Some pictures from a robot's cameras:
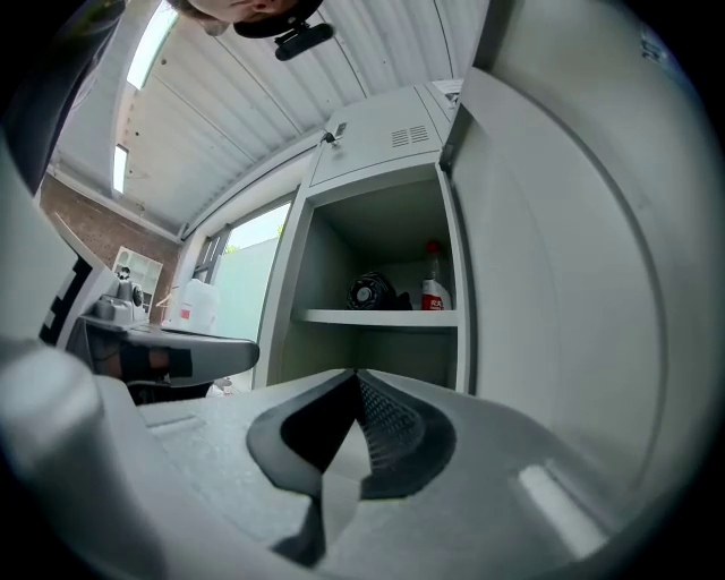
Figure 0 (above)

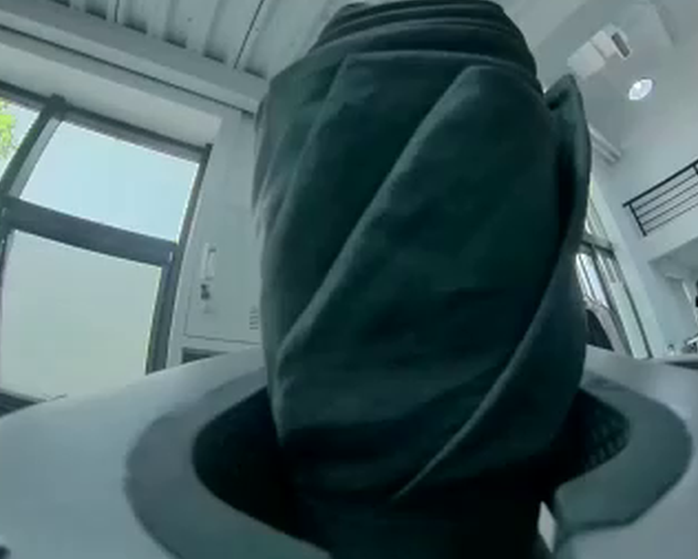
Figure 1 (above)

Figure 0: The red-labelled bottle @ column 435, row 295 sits 384 millimetres from the camera.
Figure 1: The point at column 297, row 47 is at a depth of 1521 millimetres.
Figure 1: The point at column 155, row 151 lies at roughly 1759 millimetres from the camera.
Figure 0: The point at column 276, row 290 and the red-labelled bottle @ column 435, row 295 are 335 millimetres apart.
